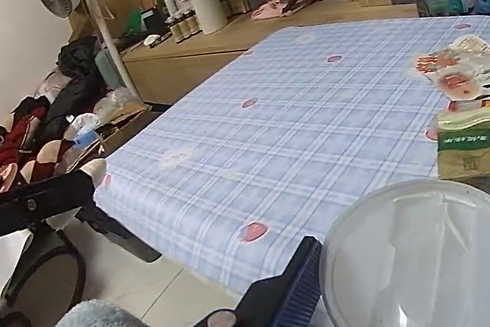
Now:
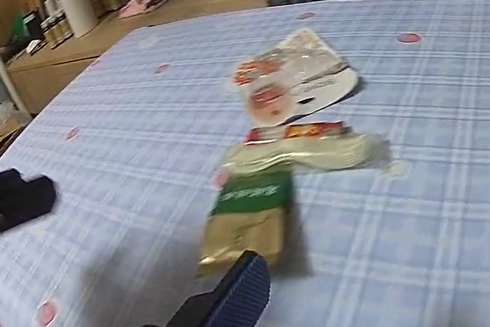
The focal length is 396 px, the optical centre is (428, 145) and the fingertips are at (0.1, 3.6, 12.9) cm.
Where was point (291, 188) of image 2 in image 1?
out of view
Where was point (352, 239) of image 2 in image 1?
out of view
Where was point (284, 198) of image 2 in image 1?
out of view
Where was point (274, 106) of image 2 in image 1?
[463, 87]
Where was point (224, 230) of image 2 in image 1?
[453, 159]
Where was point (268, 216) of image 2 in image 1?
[486, 152]
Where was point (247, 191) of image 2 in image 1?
[463, 138]
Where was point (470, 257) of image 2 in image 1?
out of view
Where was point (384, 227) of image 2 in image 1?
out of view
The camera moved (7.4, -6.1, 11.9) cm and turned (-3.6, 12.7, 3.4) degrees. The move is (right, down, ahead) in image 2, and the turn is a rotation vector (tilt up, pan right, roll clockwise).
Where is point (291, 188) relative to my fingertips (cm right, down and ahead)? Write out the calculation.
Same point in image 1: out of view, so can't triangulate
Depth ≈ 27.0 cm
Right of the camera ≈ -9.8 cm
Down from the camera ≈ 3.0 cm
From the fingertips = (right, down, depth) - fingertips = (-9.8, 3.0, 27.0) - (0.1, 3.6, 12.9) = (-9.9, -0.6, 14.1) cm
Would the fingertips close on that exact spot? no
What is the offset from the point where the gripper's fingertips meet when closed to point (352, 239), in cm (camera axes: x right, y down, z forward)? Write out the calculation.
Same point in image 1: out of view, so can't triangulate
Depth ≈ 23.6 cm
Right of the camera ≈ -4.7 cm
Down from the camera ≈ 5.8 cm
From the fingertips = (right, down, depth) - fingertips = (-4.7, 5.8, 23.6) - (0.1, 3.6, 12.9) = (-4.8, 2.2, 10.7) cm
Would the fingertips close on that exact spot? no
